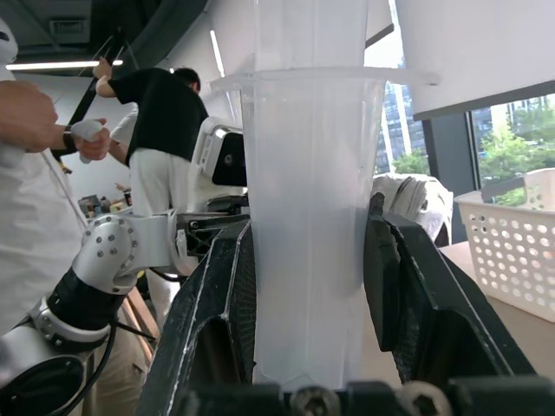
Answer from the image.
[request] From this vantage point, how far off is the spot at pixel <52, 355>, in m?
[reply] 0.276 m
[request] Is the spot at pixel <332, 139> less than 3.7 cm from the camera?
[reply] no
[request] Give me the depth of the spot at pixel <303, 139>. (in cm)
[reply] 7.9 cm
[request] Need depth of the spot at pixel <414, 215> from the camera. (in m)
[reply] 0.930 m
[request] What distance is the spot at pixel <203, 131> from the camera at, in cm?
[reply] 24.8 cm
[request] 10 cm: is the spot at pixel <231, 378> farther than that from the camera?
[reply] no
